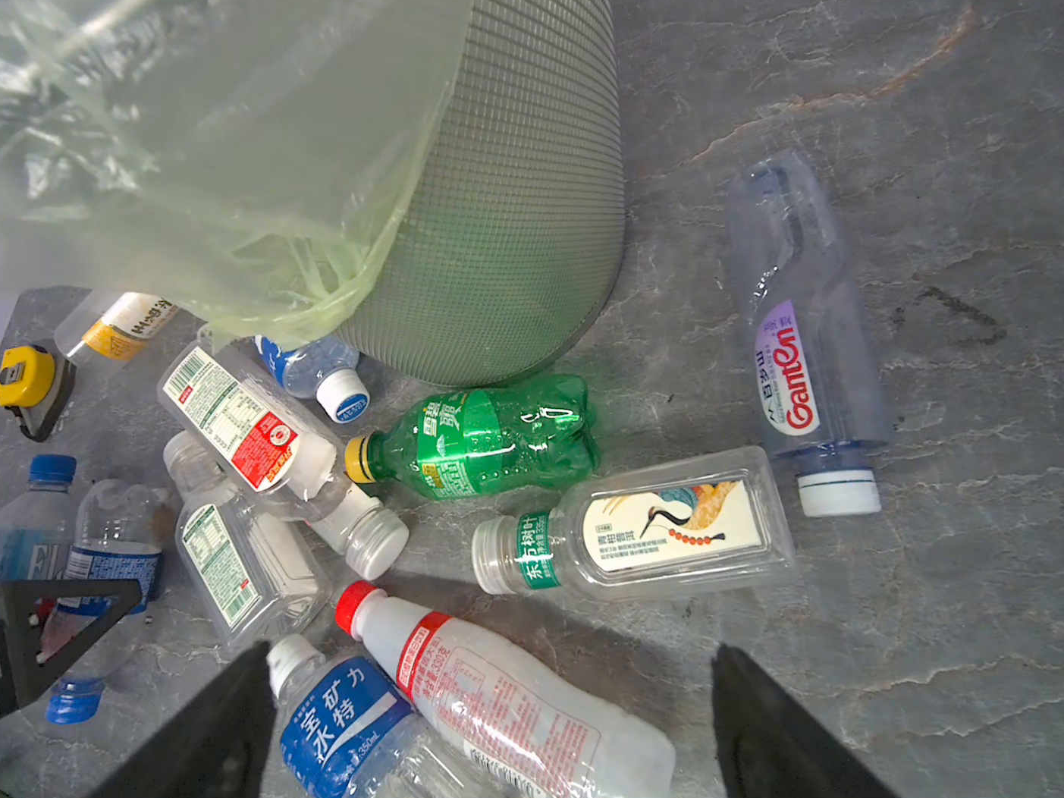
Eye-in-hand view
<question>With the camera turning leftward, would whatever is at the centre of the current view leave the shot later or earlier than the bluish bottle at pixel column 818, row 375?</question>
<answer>later</answer>
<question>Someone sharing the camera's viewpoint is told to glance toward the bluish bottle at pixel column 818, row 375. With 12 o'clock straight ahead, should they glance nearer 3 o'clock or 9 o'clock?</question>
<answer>3 o'clock</answer>
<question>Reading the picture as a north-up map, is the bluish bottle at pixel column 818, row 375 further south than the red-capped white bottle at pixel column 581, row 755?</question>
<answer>no</answer>
